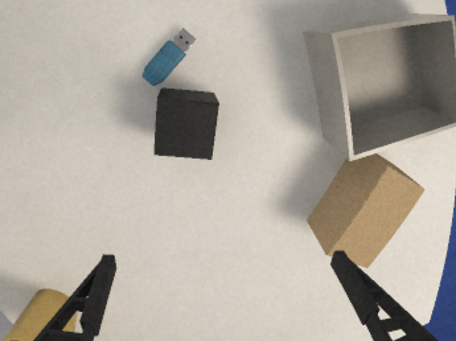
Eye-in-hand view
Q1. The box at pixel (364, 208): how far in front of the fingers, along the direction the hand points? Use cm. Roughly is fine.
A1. 7

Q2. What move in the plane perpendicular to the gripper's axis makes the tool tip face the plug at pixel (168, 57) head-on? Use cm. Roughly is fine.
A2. left 3 and up 8

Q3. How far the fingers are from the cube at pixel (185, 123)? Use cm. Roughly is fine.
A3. 9

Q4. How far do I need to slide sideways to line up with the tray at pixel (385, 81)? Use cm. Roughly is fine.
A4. right 13

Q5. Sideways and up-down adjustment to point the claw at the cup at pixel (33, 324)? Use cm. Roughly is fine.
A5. left 16 and down 14

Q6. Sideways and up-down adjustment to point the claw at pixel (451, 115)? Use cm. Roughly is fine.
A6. right 18 and up 5

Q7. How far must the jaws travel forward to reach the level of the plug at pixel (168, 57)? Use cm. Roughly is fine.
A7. 11

